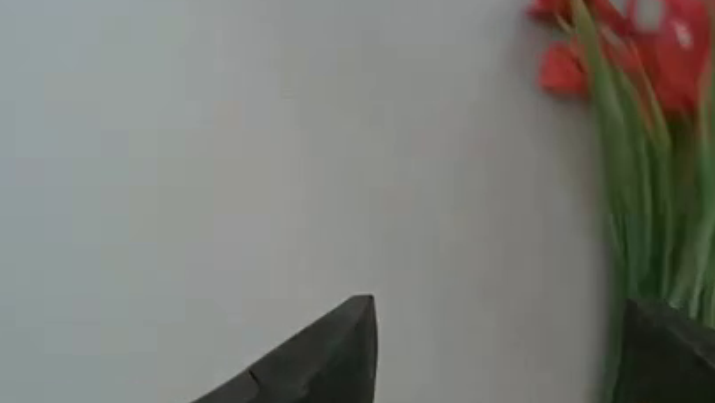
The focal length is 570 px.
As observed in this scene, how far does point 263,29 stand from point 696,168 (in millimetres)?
158

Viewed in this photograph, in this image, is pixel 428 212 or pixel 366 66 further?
pixel 366 66

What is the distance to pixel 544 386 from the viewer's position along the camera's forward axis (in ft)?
0.48

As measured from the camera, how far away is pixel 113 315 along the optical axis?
0.15 meters

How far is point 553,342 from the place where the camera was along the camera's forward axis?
0.15 m

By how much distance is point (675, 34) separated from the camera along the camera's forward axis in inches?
7.39

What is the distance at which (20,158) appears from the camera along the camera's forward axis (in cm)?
17.5

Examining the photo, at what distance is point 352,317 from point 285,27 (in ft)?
0.50

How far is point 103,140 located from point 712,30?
201 millimetres

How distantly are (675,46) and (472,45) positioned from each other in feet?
0.24

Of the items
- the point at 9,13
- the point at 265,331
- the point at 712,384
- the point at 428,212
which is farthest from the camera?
the point at 9,13

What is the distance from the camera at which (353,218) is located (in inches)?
6.78

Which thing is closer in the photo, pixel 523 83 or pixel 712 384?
pixel 712 384

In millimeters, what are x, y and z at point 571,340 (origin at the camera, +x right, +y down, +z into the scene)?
(61, 40, 155)

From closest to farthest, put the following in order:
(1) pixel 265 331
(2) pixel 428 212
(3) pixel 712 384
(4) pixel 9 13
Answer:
(3) pixel 712 384 < (1) pixel 265 331 < (2) pixel 428 212 < (4) pixel 9 13

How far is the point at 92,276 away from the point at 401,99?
109mm

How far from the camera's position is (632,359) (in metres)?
0.09

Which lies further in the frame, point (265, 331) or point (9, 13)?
point (9, 13)

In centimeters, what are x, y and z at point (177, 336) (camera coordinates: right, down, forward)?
(-4.4, 3.4, 14.9)

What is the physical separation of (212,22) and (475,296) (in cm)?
13.5

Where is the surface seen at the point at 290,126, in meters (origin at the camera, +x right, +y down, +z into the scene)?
(-0.021, -0.024, 0.190)

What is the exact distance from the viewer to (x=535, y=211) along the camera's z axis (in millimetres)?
179

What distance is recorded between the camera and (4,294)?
0.497ft
